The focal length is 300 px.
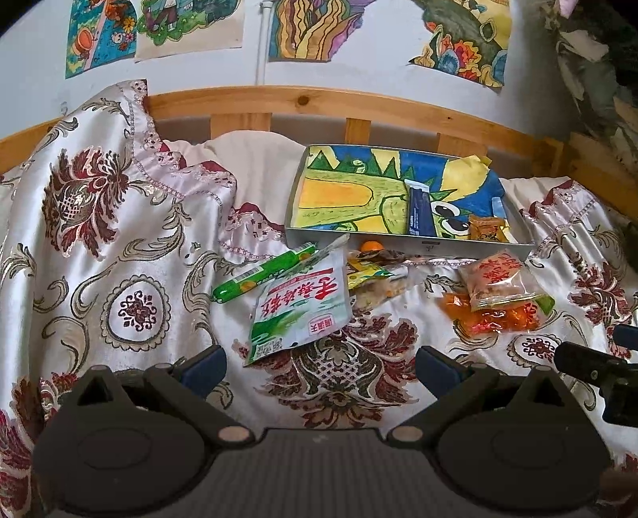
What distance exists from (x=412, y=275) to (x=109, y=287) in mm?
318

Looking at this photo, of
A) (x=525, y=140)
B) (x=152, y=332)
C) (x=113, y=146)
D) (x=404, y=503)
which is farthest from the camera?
(x=525, y=140)

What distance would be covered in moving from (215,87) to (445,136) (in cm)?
47.6

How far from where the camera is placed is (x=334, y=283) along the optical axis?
23.2 centimetres

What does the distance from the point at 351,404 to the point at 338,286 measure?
0.298 ft

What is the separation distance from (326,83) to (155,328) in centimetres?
53.6

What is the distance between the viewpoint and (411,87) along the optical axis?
0.50m

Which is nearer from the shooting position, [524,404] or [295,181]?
[524,404]

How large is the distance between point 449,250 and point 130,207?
1.382 feet

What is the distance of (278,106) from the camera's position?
0.47 metres

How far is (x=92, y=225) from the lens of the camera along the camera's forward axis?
0.815 ft

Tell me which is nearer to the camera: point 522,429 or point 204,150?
point 522,429

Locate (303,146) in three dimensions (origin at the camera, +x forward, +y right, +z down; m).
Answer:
(0.514, -0.033, -0.243)

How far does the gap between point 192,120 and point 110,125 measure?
0.20m

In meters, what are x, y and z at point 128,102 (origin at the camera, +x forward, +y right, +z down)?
(0.344, -0.314, -0.286)

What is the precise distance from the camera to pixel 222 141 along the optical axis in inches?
17.93

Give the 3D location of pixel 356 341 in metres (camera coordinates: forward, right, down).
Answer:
(0.262, 0.032, 0.058)

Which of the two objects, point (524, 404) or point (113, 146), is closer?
point (524, 404)

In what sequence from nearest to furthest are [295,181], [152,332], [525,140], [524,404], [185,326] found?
[524,404], [152,332], [185,326], [295,181], [525,140]

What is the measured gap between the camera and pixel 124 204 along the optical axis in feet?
1.05

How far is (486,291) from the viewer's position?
0.846 ft

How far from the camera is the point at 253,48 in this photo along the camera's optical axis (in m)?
0.45

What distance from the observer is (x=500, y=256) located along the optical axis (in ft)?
0.94
